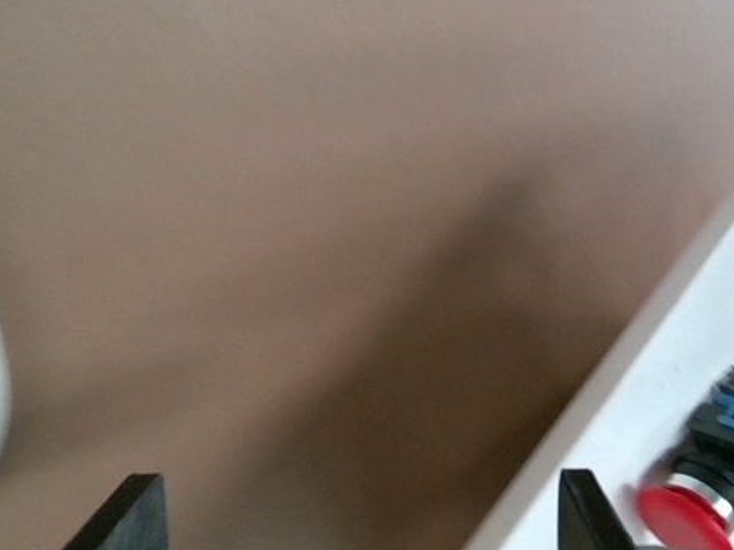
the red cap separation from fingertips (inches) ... 7
